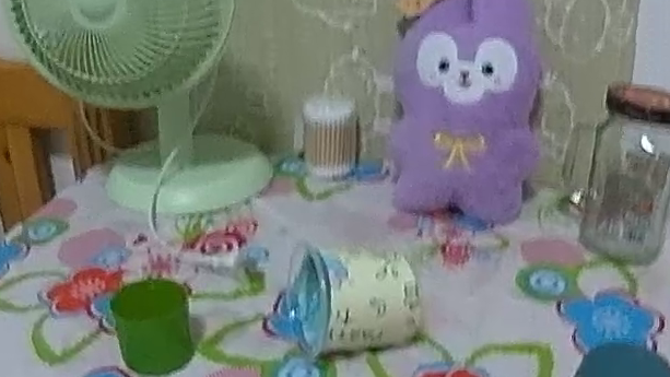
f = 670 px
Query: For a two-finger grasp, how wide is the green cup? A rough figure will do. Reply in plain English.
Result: 5 cm wide.
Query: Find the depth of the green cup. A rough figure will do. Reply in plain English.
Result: It's 44 cm away.
